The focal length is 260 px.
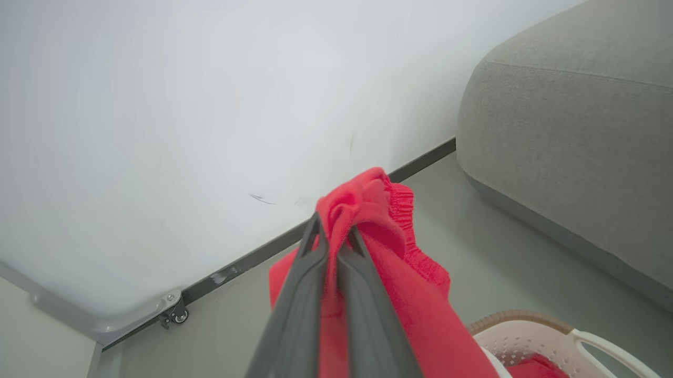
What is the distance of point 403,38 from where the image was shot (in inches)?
23.02

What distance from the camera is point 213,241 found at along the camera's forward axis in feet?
2.067

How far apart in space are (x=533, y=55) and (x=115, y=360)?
105.0 centimetres

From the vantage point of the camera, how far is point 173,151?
50.4 centimetres

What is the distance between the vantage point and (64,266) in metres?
0.511

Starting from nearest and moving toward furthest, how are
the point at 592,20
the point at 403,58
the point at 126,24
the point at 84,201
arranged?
the point at 592,20 → the point at 126,24 → the point at 84,201 → the point at 403,58

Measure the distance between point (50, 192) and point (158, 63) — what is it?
0.313m

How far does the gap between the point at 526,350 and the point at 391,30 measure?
0.608m

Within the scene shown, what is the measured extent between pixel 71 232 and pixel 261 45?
52.6 centimetres

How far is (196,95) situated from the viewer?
1.568 ft

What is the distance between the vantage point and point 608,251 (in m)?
0.345

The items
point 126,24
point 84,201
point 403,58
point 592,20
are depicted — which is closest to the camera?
point 592,20

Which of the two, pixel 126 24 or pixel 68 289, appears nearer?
pixel 126 24

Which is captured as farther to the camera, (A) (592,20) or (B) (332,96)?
(B) (332,96)

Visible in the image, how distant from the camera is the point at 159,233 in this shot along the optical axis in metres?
0.566

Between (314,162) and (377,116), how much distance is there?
199mm

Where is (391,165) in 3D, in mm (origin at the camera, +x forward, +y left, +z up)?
(749, -163, 48)

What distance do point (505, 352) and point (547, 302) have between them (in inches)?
7.53

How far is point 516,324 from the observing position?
0.921 ft

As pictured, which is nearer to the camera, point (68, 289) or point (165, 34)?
point (165, 34)

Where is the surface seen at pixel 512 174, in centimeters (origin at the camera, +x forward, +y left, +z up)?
(44.1, -30.6, 1.2)

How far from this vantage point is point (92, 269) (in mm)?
538

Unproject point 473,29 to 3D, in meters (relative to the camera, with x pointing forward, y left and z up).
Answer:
(0.646, -0.353, 0.391)
